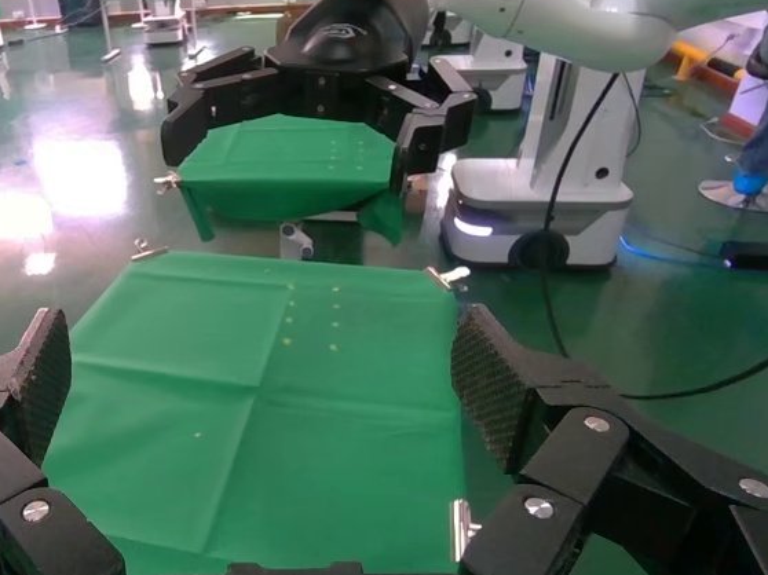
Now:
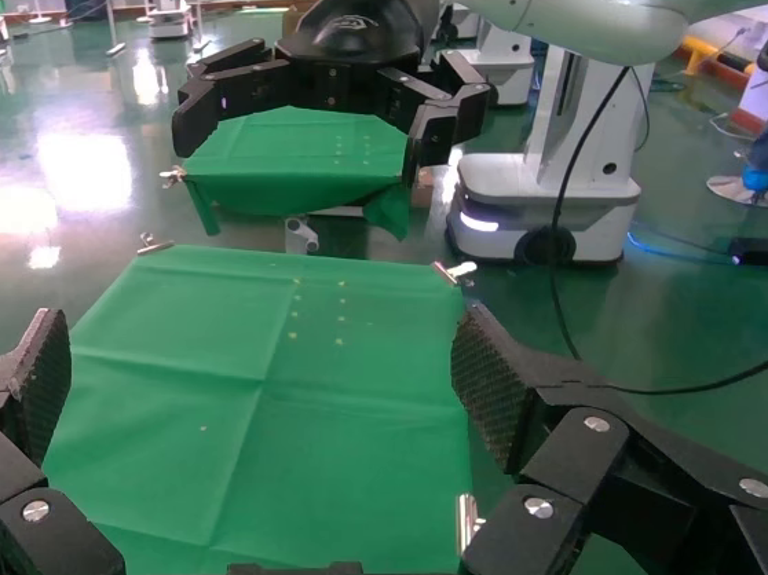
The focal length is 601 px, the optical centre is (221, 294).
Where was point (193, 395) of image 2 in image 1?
[188, 401]
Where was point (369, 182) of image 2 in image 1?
[363, 187]
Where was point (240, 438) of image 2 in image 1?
[235, 444]
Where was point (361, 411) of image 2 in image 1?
[355, 417]
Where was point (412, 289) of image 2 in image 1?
[406, 294]
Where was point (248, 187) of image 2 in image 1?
[243, 193]
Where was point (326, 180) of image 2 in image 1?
[321, 186]
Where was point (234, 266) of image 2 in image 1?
[229, 271]
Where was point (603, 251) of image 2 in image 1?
[596, 255]
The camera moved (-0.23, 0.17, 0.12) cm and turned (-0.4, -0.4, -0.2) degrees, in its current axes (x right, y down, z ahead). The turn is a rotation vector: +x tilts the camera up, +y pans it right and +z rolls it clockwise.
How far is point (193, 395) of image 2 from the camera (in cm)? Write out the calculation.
Match in image 1: (188, 401)
Lens distortion: small
Without the rotation = (188, 401) rotated by (0.4, 0.4, 0.2) degrees = (192, 397)
Parallax in y = 397 - 395 = 2 px, too small to triangulate
Depth by eye ≈ 81.2 cm
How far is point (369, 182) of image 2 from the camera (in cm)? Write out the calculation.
Match in image 1: (363, 187)
Lens distortion: small
Without the rotation = (363, 187) rotated by (0.4, 0.4, 0.2) degrees = (368, 183)
Parallax in x = 368 - 369 = -1 px, too small to triangulate
Depth by eye ≈ 150.3 cm
